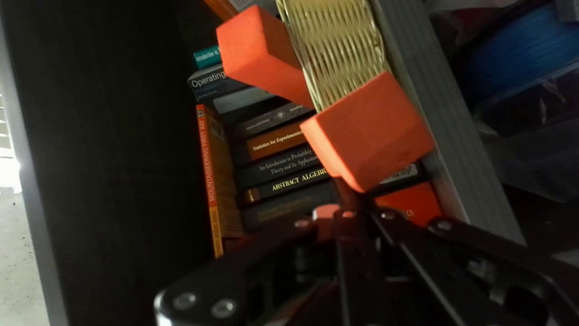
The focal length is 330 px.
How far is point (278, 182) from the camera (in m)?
0.433
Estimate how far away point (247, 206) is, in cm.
44.3
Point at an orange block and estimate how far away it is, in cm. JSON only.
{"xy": [258, 55], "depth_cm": 21.5}
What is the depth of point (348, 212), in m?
0.128
